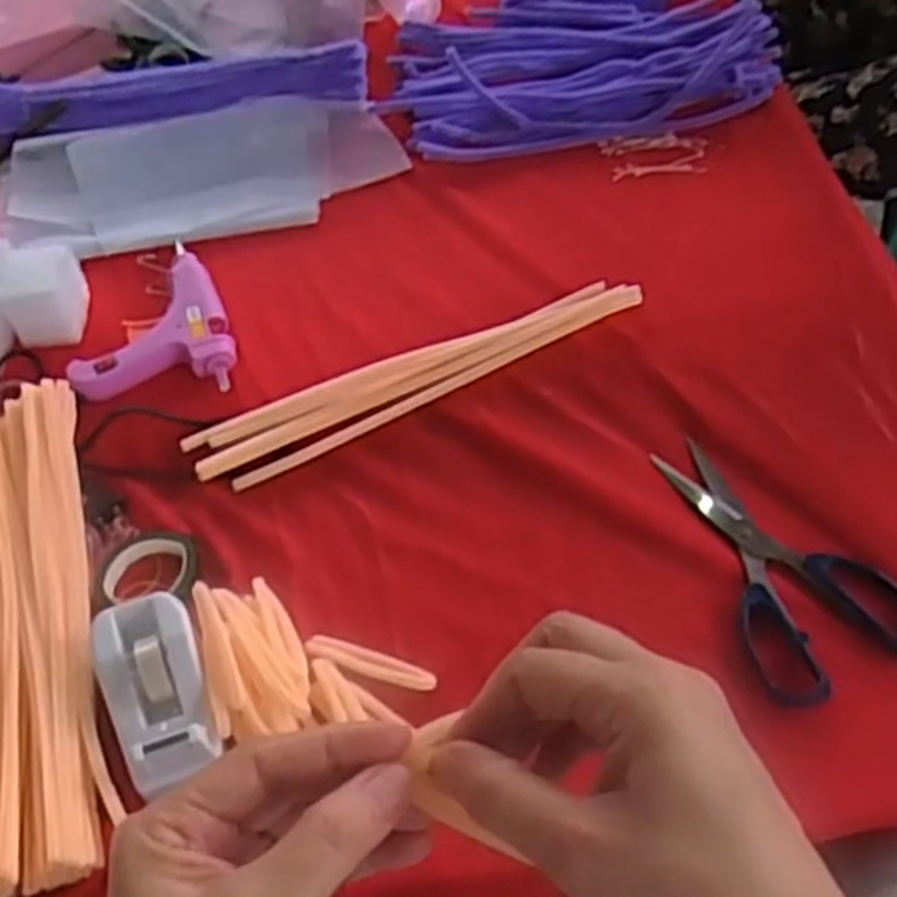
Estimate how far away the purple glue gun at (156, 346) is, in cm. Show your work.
Opposite edges: (70, 362), (236, 362)
Physical span ≈ 11.3 cm
Apparent span = 236 − 70 = 166 px
Focal length ≈ 1010 px
Distance = focal length × physical span / apparent span = 1010 × 11.3 / 166 = 68.8 cm
